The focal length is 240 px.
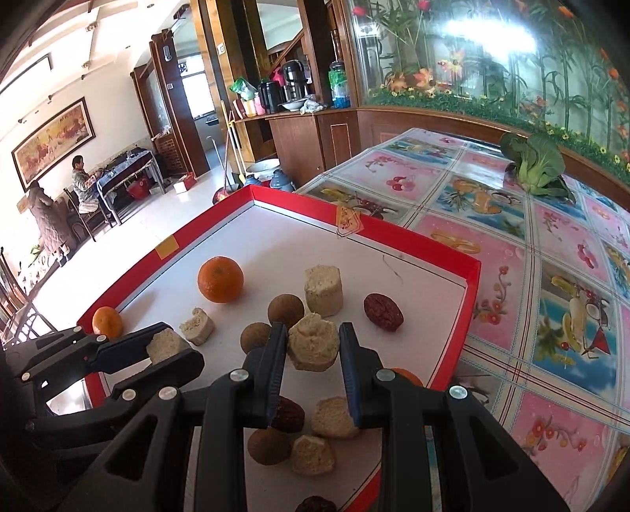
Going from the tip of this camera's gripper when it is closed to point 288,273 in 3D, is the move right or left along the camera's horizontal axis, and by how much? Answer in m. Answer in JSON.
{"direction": "left", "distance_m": 0.020}

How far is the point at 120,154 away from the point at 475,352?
4.905 meters

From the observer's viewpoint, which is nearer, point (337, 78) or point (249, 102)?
point (337, 78)

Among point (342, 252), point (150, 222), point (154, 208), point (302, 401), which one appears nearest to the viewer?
point (302, 401)

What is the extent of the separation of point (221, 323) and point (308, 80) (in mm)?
1780

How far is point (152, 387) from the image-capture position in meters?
0.082

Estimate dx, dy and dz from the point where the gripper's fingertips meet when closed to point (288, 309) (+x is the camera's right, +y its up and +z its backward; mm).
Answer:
(-16, 11, -14)

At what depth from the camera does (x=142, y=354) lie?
0.363 ft

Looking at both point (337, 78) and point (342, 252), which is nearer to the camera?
point (342, 252)

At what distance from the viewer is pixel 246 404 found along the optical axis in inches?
2.60

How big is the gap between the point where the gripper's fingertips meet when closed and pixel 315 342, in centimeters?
2.2

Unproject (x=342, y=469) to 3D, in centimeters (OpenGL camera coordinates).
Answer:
(1.5, -10.2, -8.9)

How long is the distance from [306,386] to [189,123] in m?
3.700

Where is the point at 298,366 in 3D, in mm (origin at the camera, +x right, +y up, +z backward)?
(-7, -47, -109)

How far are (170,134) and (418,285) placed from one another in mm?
3954

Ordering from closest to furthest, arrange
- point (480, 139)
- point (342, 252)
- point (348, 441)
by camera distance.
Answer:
point (348, 441)
point (342, 252)
point (480, 139)

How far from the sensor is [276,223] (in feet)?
0.813

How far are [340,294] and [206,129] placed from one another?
14.115ft

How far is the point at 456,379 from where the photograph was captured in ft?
0.385

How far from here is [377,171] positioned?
0.334m

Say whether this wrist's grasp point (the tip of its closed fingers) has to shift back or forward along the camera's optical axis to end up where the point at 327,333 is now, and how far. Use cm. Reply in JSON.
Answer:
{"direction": "back", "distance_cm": 2.0}

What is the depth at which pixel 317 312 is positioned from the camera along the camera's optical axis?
0.519ft

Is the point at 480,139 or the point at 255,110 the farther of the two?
the point at 255,110

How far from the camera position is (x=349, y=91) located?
3.588 ft

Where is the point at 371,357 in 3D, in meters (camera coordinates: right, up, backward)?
(0.023, -0.035, -0.088)

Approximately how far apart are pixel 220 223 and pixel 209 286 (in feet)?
0.394

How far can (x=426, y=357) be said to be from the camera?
5.09 inches
